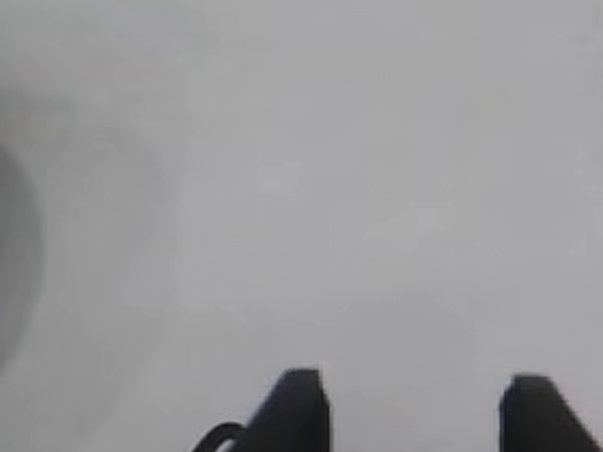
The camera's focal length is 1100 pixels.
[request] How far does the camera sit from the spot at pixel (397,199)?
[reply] 456 mm
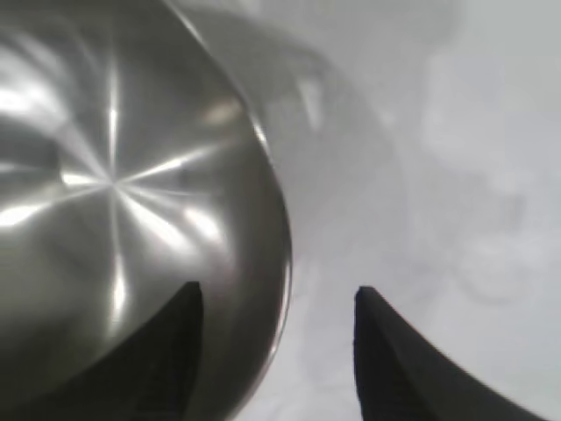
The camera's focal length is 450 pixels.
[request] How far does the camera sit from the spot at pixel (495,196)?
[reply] 268 mm
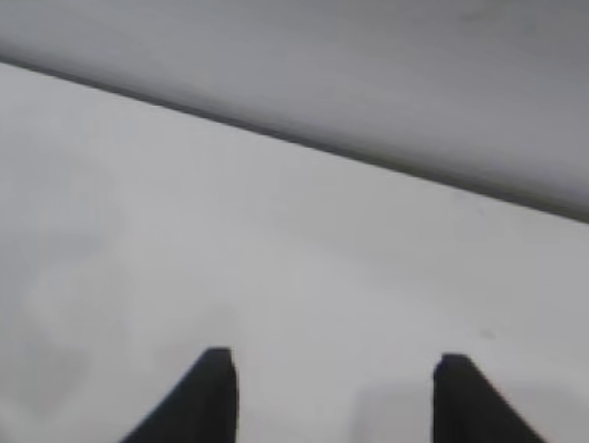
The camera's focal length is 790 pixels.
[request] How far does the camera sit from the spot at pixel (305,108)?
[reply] 376 mm
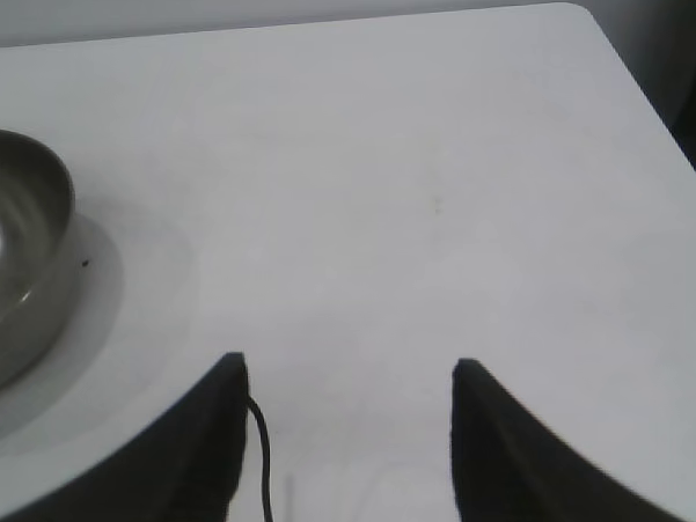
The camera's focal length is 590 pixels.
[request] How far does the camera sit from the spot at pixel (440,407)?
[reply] 374 mm
